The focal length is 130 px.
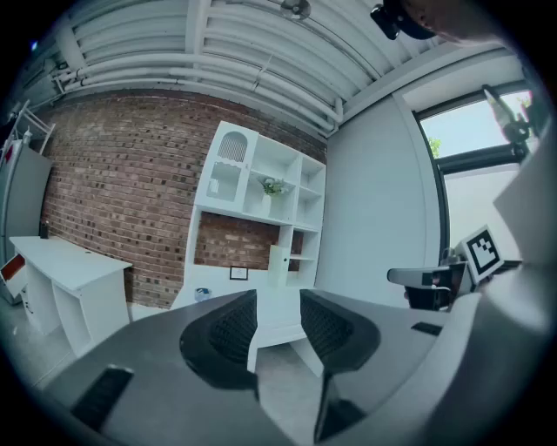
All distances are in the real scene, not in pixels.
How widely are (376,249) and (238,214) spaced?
1.160 meters

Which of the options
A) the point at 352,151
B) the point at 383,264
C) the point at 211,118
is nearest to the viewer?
the point at 383,264

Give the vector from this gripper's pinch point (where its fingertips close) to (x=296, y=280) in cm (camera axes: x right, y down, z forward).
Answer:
(17.1, 49.0, 110.1)

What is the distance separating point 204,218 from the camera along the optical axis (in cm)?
104.3

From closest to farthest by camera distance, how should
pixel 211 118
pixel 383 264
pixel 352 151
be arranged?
1. pixel 383 264
2. pixel 211 118
3. pixel 352 151

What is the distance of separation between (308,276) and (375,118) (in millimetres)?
1874

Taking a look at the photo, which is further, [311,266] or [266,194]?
[311,266]

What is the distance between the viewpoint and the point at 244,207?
113.2 centimetres

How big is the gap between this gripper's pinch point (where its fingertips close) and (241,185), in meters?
0.854

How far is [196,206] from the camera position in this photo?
75.1 cm

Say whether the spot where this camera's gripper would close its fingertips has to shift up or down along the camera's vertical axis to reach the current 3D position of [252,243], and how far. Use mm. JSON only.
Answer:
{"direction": "down", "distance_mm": 123}

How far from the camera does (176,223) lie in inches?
37.20

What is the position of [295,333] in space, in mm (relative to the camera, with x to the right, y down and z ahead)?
(79, 488, 492)

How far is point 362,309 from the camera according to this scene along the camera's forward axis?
64mm

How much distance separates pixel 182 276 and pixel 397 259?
176.3cm

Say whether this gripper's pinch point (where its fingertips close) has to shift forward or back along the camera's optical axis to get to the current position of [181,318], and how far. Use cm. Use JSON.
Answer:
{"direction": "back", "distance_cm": 5.6}

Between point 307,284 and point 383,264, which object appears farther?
point 307,284

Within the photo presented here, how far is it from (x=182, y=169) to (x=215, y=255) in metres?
0.824

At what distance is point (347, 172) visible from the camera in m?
1.359

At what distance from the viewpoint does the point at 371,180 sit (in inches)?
43.11

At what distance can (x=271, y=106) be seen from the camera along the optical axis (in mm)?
1195

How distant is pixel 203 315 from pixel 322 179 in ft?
4.471

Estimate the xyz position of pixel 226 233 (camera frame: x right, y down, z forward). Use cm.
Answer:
(-45.4, 8.0, 112.4)

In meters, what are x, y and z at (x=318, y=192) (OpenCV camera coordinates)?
(0.399, -0.326, 1.254)

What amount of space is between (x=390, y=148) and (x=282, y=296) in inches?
63.24

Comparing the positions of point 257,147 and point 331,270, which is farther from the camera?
point 331,270

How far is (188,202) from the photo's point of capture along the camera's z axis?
0.991 metres
